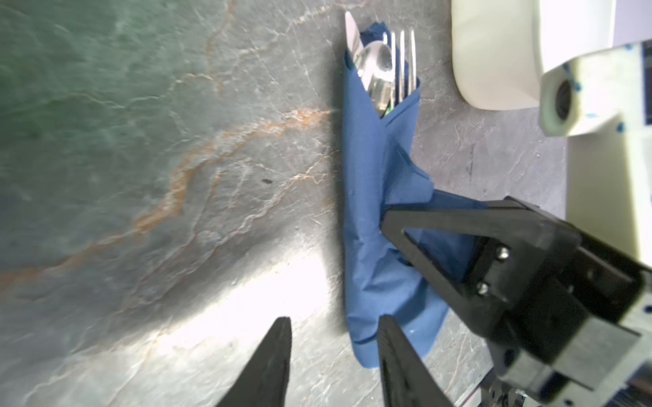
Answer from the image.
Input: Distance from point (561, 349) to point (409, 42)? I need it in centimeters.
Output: 18.8
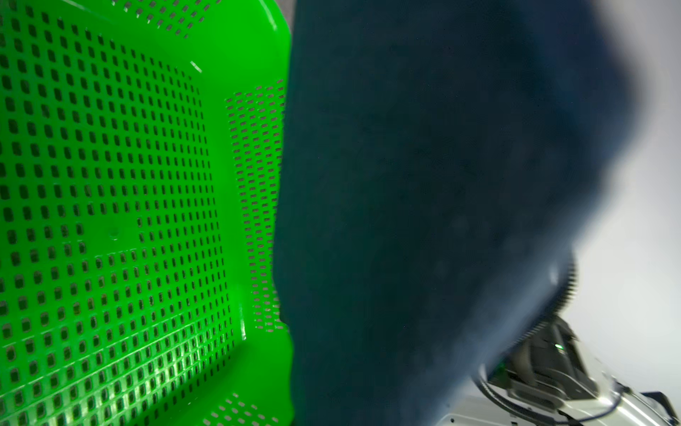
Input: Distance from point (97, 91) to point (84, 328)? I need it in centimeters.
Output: 17.1
